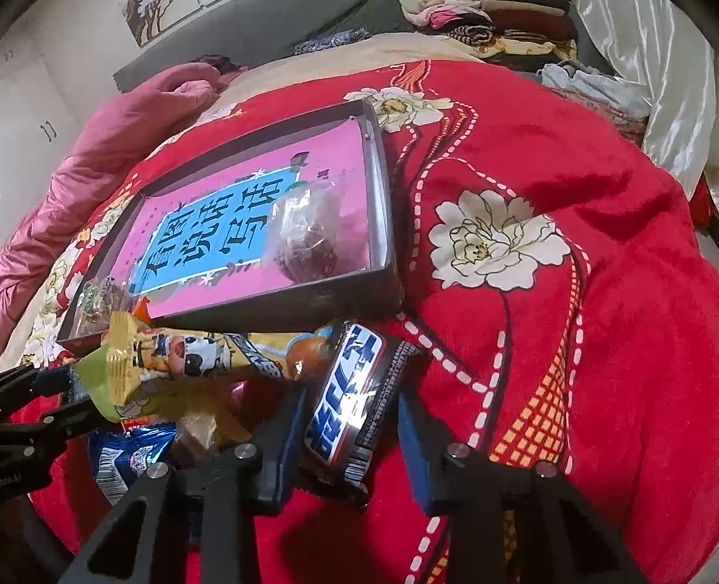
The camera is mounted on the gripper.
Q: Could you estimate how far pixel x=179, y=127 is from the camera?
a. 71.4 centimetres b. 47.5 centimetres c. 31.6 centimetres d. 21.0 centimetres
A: a.
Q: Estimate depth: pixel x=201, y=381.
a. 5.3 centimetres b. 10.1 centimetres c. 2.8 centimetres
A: b.
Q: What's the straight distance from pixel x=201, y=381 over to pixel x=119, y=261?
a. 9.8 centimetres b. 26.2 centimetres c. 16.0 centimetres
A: b.
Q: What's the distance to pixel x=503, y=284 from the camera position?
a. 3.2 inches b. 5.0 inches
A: b.
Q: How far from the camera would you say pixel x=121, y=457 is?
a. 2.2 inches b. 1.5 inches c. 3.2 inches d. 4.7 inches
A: c.
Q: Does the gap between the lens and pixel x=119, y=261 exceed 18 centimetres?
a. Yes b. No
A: a.
